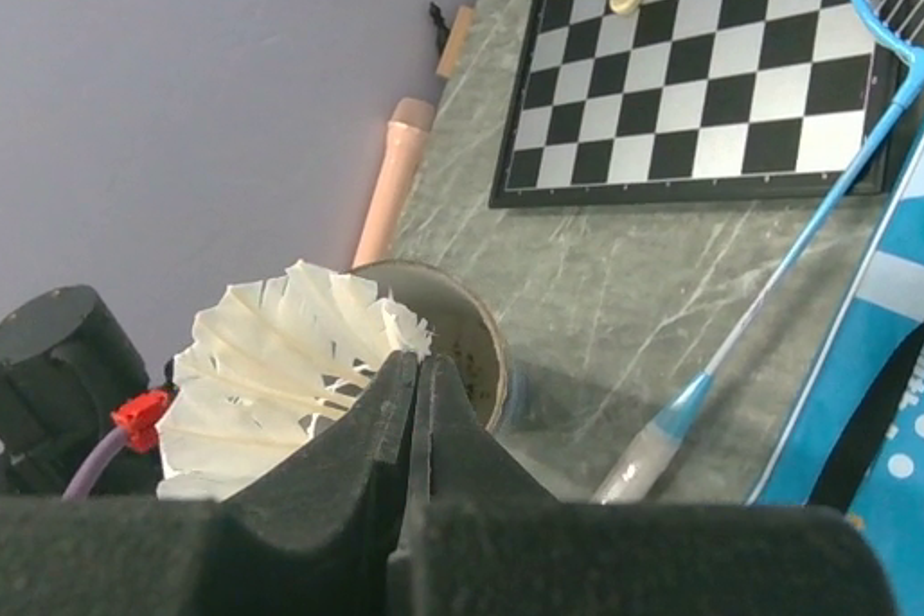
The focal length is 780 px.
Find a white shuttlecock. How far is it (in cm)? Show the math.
Location: (295, 338)
Endpoints: (160, 443), (376, 285)
Size in the image = √((376 - 160)² + (443 - 285)²) = 268 px
Actual size ≈ 5.7 cm
Distance from the camera = focal length · actual size / size in the image = 780 · 5.7 / 268 = 16.6 cm
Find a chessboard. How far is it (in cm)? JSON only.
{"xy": [709, 96], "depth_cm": 52.6}
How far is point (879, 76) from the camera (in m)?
0.44
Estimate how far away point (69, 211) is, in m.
0.66
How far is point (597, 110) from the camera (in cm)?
60.0
